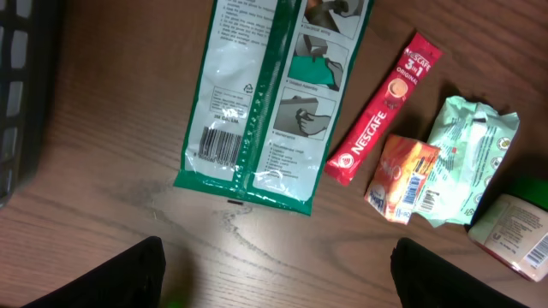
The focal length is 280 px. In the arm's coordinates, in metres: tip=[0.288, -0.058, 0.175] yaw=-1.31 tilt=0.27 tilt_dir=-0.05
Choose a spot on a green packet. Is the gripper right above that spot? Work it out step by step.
Green packet: pixel (267, 106)
Where the gripper would land: (260, 154)
Error right in the picture ≈ 0.007 m
Error up in the picture ≈ 0.044 m
Picture right, in the arm's axes = (cos(yaw), sin(yaw)) = (cos(-1.31), sin(-1.31)) = (0.258, -0.966)
Picture up, in the arm's axes = (-sin(yaw), cos(yaw)) = (0.966, 0.258)
Move = error right · picture right + error up · picture up = 0.007 · (0.258, -0.966) + 0.044 · (0.966, 0.258) = (0.044, 0.005) m
New position = tip + move = (0.288, -0.058) + (0.044, 0.005) = (0.332, -0.053) m
Distance to move = √(0.044² + 0.005²) = 0.044 m
Lined up (within 0.02 m)? 0.044 ≥ 0.02, so no
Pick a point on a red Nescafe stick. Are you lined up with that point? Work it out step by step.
Red Nescafe stick: pixel (421, 55)
Where the gripper would land: (260, 154)
Error right in the picture ≈ 0.150 m
Error up in the picture ≈ 0.092 m
Picture right, in the arm's axes = (cos(yaw), sin(yaw)) = (cos(-1.31), sin(-1.31)) = (0.258, -0.966)
Picture up, in the arm's axes = (-sin(yaw), cos(yaw)) = (0.966, 0.258)
Move = error right · picture right + error up · picture up = 0.150 · (0.258, -0.966) + 0.092 · (0.966, 0.258) = (0.128, -0.121) m
New position = tip + move = (0.288, -0.058) + (0.128, -0.121) = (0.416, -0.179) m
Distance to move = √(0.128² + (-0.121)²) = 0.176 m
Lined up (within 0.02 m)? 0.176 ≥ 0.02, so no
